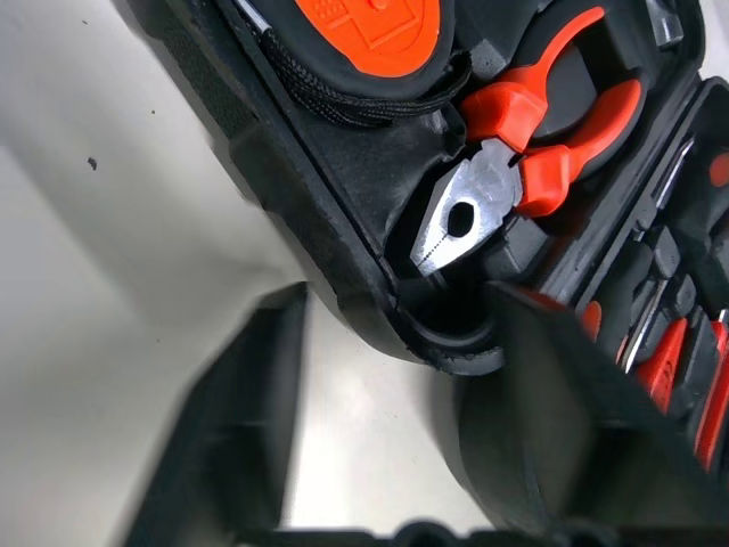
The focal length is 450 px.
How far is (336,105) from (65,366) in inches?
3.07

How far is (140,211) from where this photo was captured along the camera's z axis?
0.322ft

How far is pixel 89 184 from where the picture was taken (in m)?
0.093

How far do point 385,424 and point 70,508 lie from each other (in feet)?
0.250

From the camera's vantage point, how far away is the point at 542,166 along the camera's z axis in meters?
0.137

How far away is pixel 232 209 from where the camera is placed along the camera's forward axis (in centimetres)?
11.0

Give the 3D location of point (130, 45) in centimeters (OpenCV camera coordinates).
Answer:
(-5.4, -5.1, 9.9)

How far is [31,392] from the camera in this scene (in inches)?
3.34

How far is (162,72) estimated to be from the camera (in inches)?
4.03

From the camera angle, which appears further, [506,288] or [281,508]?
[506,288]

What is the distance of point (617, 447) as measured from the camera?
7.0 centimetres

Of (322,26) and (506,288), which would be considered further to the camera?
(506,288)

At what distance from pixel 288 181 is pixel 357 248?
21 mm

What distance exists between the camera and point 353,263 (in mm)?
101

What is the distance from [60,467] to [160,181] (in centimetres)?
6.2

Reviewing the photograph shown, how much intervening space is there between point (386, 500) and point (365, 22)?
0.410 feet

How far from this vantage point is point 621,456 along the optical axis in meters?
0.070

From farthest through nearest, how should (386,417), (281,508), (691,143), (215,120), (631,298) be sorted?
(691,143) > (631,298) > (386,417) > (215,120) > (281,508)

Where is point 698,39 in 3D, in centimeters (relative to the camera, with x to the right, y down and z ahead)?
(13.9, -10.0, 19.0)

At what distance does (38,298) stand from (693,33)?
0.249 m

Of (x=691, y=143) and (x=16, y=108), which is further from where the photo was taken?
(x=691, y=143)

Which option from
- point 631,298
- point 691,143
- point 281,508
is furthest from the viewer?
point 691,143

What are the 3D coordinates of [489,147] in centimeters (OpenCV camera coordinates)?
(3.3, -3.5, 12.4)
